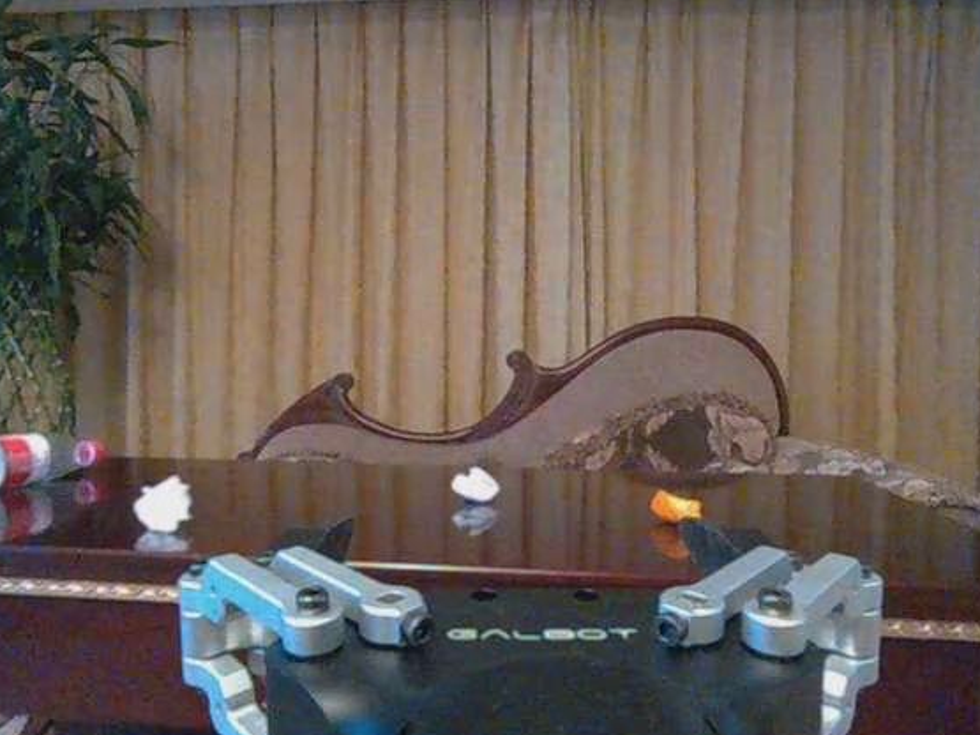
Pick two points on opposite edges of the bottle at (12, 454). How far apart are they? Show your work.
Physical size ≈ 6.0 cm
Edges: (10, 434), (17, 485)
Apparent size = √((17 - 10)² + (485 - 434)²) = 51 px
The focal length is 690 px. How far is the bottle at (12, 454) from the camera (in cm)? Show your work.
Depth = focal length · physical size / apparent size = 690 · 6.0 / 51 = 81.2 cm
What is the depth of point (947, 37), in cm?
252.4
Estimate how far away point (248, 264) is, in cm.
278.2
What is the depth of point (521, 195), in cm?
262.9
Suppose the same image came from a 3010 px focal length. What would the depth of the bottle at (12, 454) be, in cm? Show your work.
Depth = focal length · physical size / apparent size = 3010 · 6.0 / 51 = 354.1 cm
